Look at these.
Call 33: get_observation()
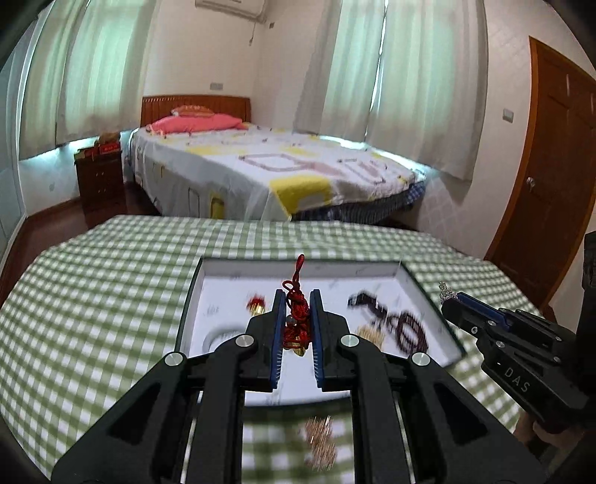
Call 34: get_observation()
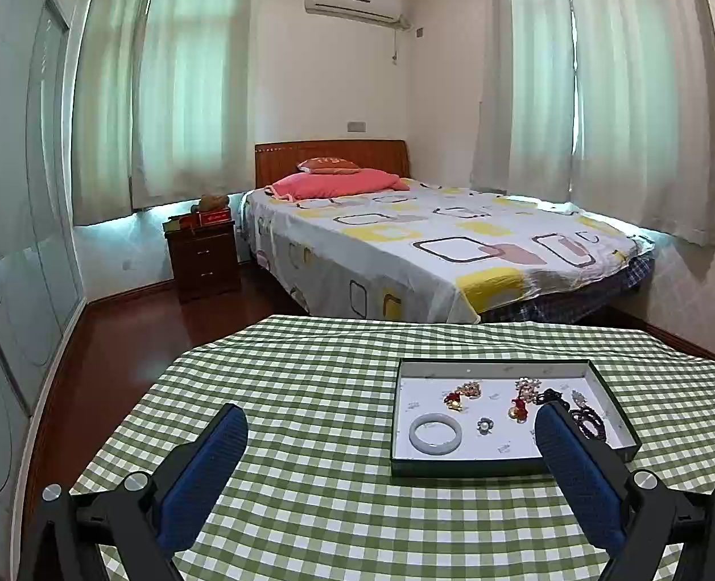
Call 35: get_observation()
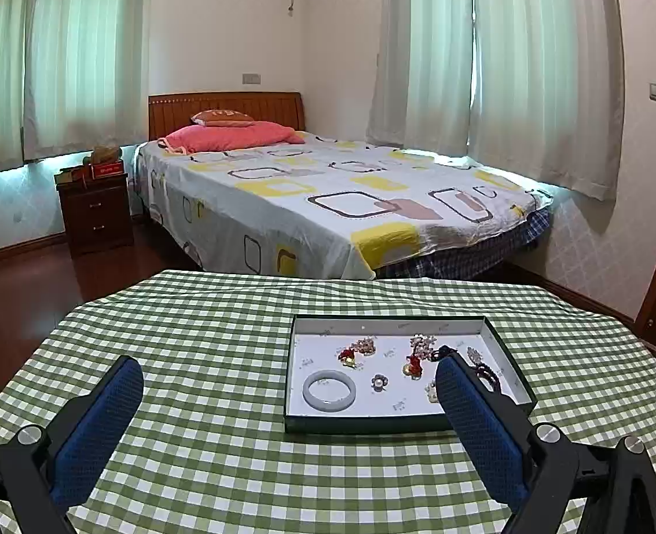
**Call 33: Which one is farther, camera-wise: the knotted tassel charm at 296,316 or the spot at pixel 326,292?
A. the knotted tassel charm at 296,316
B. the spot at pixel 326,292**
B

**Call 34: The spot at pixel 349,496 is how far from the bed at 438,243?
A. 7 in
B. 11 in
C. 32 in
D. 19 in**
C

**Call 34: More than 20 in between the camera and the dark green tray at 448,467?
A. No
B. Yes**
A

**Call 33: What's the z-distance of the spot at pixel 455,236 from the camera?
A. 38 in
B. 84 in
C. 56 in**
C

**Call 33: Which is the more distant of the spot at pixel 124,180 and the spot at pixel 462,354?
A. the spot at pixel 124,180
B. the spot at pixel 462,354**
A

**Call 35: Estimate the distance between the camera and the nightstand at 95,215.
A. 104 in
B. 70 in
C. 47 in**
B

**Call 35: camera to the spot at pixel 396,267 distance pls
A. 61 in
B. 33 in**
B

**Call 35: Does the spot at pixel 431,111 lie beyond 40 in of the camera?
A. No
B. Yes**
B

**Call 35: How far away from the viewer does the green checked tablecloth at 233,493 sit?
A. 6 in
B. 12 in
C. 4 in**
B

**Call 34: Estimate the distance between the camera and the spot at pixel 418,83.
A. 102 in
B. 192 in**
A

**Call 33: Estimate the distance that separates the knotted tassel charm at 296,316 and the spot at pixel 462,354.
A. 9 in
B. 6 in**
A

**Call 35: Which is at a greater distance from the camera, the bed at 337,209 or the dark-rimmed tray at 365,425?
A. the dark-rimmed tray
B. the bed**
B

